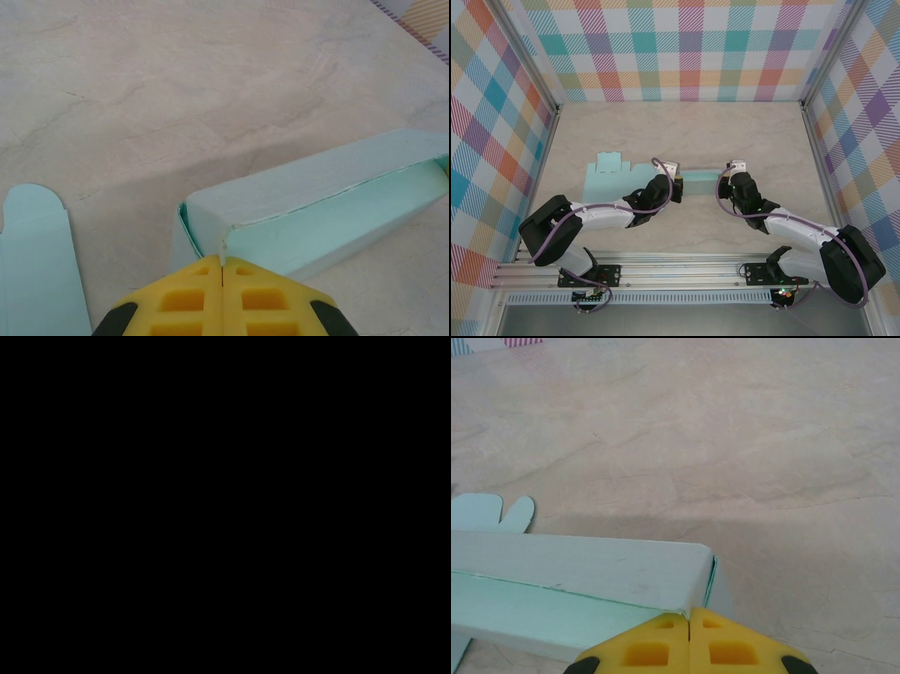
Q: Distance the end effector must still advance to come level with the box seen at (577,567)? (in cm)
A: 2.8 cm.
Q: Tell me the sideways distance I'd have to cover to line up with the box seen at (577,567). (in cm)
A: Left 4.5 cm.
